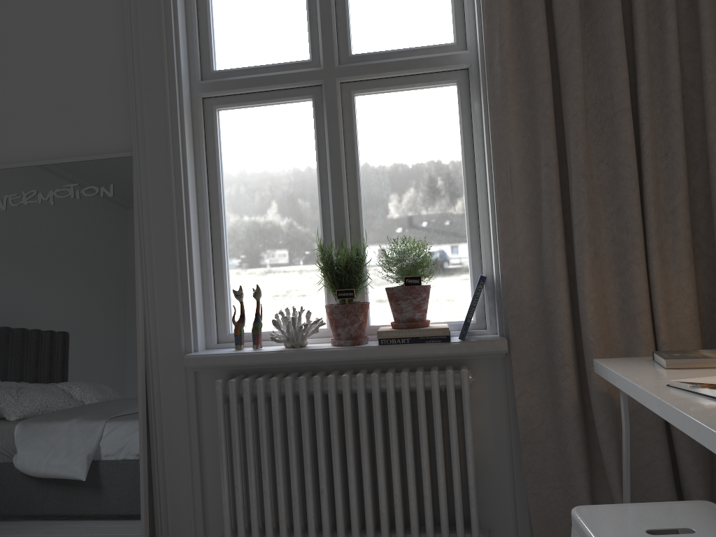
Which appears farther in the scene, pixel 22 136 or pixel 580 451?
pixel 22 136

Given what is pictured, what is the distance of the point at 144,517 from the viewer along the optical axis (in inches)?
82.8

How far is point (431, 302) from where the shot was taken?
2.20 m

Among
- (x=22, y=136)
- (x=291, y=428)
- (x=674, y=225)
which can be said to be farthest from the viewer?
(x=22, y=136)

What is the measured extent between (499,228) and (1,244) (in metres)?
1.78

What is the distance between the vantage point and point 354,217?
2222 millimetres

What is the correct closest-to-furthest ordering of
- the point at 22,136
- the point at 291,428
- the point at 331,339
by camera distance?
the point at 291,428, the point at 331,339, the point at 22,136

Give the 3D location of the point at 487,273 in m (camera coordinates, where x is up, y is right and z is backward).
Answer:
(-0.02, 0.44, -2.13)

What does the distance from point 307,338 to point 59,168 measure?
1.11 metres

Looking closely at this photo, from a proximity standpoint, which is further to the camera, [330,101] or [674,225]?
[330,101]

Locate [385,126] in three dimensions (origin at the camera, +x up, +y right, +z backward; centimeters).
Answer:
(50, 10, -223)

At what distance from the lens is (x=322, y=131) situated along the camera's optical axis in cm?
224

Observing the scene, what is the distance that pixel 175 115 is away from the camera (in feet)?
7.21

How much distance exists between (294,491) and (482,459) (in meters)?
0.63

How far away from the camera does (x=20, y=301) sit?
224cm

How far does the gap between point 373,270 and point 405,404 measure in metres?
0.51

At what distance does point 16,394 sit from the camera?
2208mm

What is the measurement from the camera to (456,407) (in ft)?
6.79

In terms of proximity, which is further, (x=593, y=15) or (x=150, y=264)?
(x=150, y=264)

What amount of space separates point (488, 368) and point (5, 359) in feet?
5.60

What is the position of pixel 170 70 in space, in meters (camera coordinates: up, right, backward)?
(0.69, -0.67, -2.20)

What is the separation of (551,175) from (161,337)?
1.42 meters

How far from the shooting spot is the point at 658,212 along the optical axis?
1861mm
